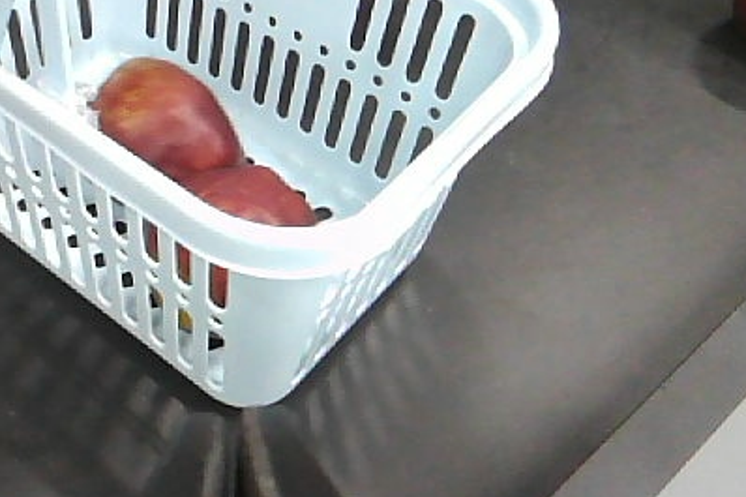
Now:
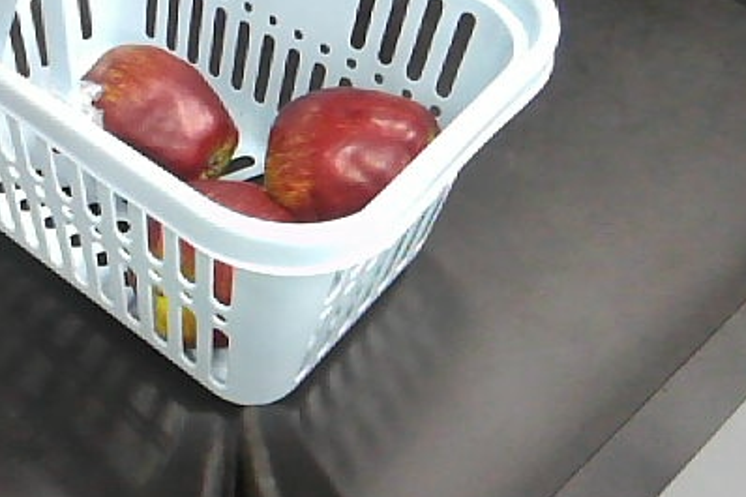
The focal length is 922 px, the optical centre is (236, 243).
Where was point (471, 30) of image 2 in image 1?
[471, 32]
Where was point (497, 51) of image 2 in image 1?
[497, 53]
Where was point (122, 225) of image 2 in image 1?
[120, 227]
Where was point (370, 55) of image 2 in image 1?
[369, 56]
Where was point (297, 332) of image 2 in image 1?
[293, 335]
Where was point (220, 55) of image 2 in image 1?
[220, 55]
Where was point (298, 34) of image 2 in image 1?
[298, 35]
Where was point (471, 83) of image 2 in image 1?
[471, 85]
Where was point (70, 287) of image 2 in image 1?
[67, 288]
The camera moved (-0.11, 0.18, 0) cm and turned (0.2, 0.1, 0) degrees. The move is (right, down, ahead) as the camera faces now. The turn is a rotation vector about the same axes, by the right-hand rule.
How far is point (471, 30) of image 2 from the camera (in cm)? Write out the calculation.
Same point in image 1: (471, 32)
Lens distortion: small
Corrected for the turn = (471, 32) rotated by (-0.2, -0.1, 0) degrees = (469, 35)
Shift in y = 35 - 30 = 5 px, too small to triangulate
Depth by eye ≈ 40.9 cm
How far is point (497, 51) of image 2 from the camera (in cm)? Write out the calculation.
Same point in image 1: (497, 53)
Lens distortion: small
Corrected for the turn = (497, 53) rotated by (-0.2, -0.1, 0) degrees = (495, 56)
Shift in y = 56 - 51 = 5 px, too small to triangulate
Depth by eye ≈ 38.1 cm
